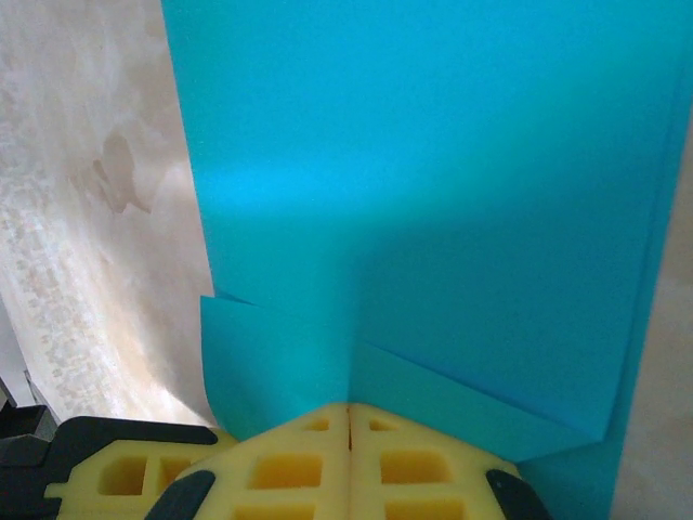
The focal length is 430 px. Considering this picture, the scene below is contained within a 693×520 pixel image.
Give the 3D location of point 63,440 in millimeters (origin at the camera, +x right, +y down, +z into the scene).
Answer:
(-70, 43, 104)

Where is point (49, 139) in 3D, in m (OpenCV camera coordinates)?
(-0.136, -0.057, 0.193)

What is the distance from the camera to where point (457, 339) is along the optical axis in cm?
6.8

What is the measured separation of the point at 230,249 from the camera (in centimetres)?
10.9

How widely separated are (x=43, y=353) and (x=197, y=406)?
354 millimetres

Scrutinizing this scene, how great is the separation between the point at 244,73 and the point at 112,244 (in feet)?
0.395

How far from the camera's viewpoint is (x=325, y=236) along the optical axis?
0.271ft

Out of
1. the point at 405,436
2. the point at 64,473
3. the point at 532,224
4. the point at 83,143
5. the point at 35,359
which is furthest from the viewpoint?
the point at 35,359

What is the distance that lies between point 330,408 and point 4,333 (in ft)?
2.306

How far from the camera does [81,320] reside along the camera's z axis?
0.255 meters

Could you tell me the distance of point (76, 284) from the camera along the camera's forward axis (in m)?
0.239

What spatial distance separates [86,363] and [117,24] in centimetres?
24.4

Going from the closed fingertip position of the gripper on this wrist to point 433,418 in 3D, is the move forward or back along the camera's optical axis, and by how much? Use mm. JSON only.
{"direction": "back", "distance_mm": 17}

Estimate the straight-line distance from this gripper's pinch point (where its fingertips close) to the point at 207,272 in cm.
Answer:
6.0

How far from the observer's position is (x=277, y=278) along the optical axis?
9.8 cm

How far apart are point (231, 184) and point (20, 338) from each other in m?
0.592

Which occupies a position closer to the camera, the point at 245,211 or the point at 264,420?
the point at 245,211

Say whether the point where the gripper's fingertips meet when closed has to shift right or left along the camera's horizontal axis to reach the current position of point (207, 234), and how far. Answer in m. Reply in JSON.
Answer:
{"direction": "left", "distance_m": 0.038}

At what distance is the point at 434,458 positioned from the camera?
0.070 metres

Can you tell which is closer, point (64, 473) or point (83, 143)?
point (64, 473)

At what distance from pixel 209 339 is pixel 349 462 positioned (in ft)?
0.263

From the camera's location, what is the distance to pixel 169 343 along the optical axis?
0.530ft

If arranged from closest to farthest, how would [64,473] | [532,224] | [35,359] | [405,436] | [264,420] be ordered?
[532,224] → [405,436] → [64,473] → [264,420] → [35,359]

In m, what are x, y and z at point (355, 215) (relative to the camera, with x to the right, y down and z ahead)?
(0.002, -0.009, 0.076)

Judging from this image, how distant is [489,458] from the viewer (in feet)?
0.219

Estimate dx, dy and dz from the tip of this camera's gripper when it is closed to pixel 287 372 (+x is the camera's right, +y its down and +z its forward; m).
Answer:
(-0.015, -0.009, 0.013)

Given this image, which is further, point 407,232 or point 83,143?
point 83,143
